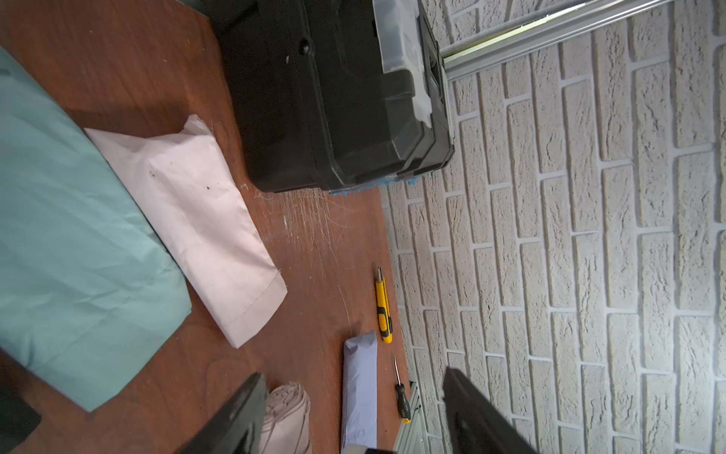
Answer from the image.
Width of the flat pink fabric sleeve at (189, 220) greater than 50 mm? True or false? True
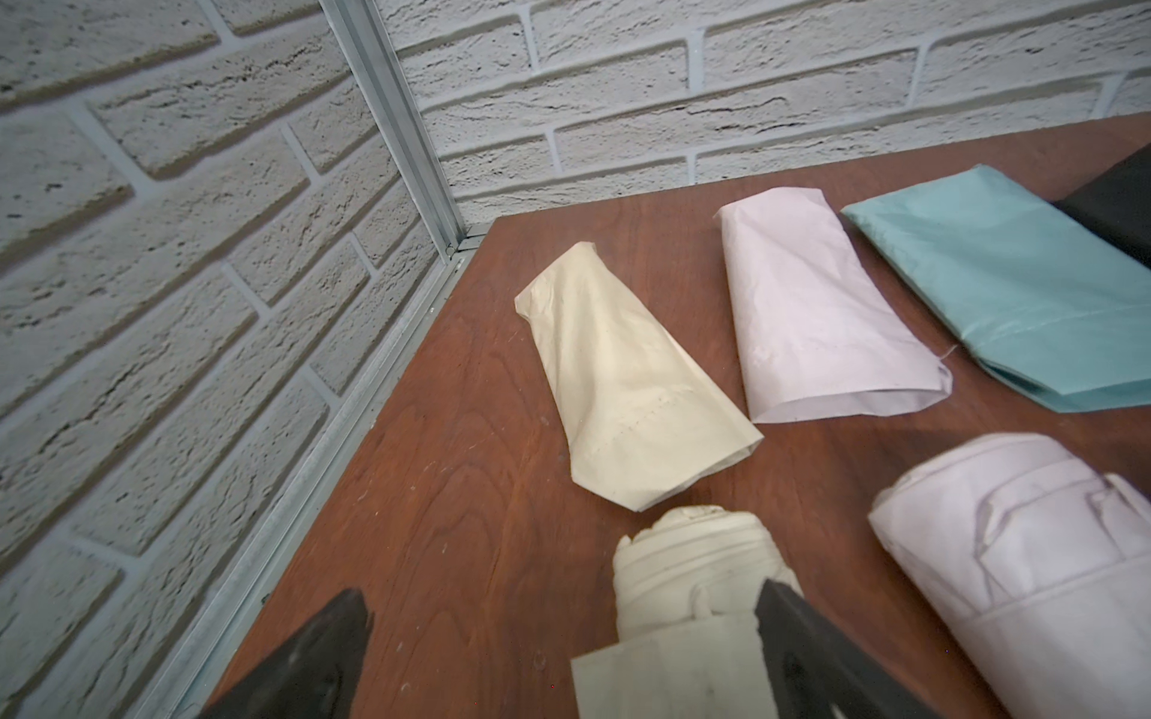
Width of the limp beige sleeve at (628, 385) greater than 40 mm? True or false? True
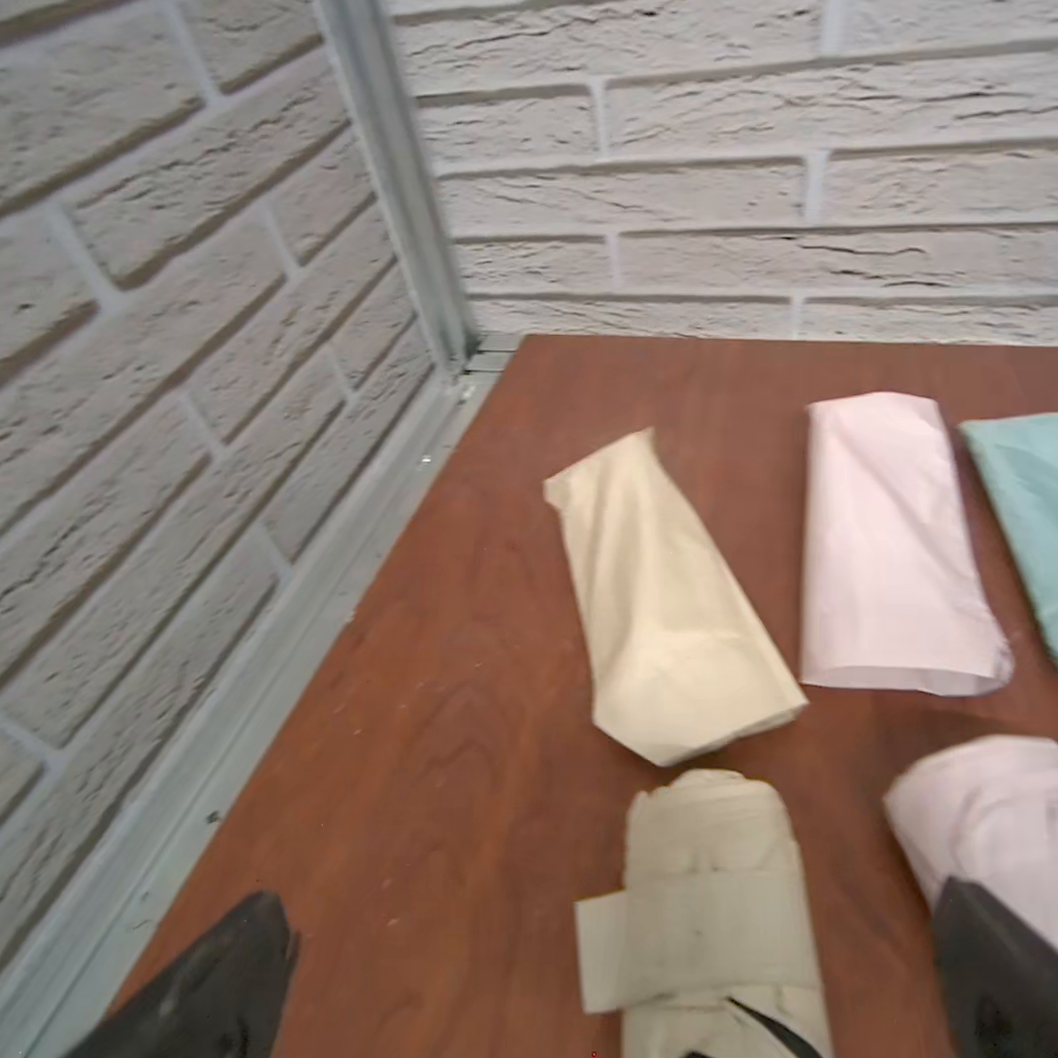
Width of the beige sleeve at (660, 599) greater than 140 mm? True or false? False
